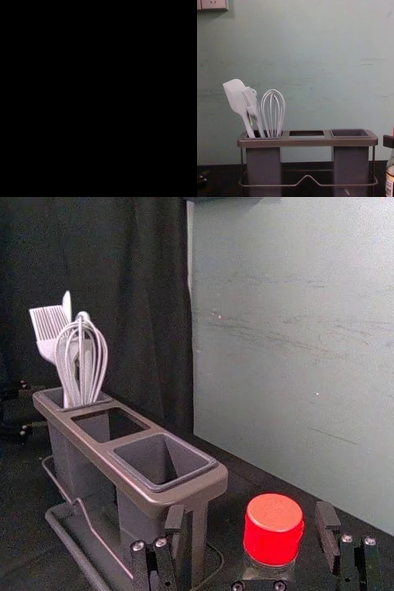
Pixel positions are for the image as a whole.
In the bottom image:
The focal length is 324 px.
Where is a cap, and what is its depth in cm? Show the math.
Position in the image: (274, 529)
Edges: (244, 527), (303, 533)
Apparent size = √((303 − 244)² + (533 − 527)²) = 59 px
Real size ≈ 3.0 cm
Distance from the camera = focal length × real size ÷ apparent size = 324 × 3.0 ÷ 59 = 16.5 cm
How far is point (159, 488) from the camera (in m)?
0.19
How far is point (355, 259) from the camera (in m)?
0.62
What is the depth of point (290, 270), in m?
0.72
